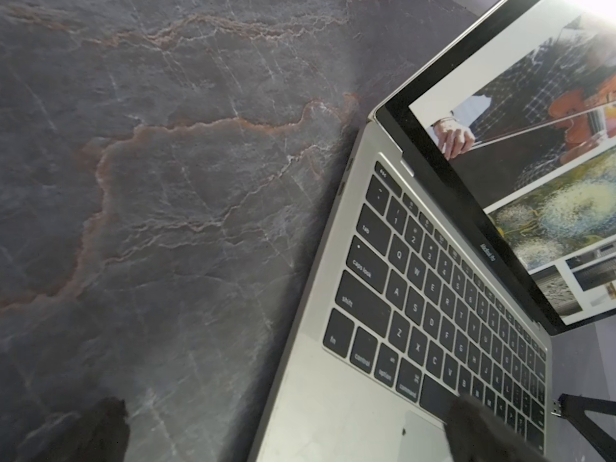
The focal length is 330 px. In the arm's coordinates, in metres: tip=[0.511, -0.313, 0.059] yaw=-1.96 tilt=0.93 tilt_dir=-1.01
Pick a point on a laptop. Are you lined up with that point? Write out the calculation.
Laptop: pixel (542, 198)
Spot straight below the gripper: (222, 395)
Gap right in the image ≈ 0.204 m
Gap up in the image ≈ 0.098 m
Image right, in the arm's axes = (cos(yaw), sin(yaw)) = (cos(-1.96), sin(-1.96)) = (-0.379, -0.925)
Image up, in the arm's axes = (-sin(yaw), cos(yaw)) = (0.925, -0.379)
Move = gap right × image right + gap up × image up = 0.204 × (-0.379, -0.925) + 0.098 × (0.925, -0.379) = (0.013, -0.226) m
Goal = tip + move = (0.511, -0.313) + (0.013, -0.226) = (0.524, -0.539) m
Length of the move = √(0.013² + (-0.226)²) = 0.226 m
Lined up (within 0.02 m)? 0.226 ≥ 0.02, so no
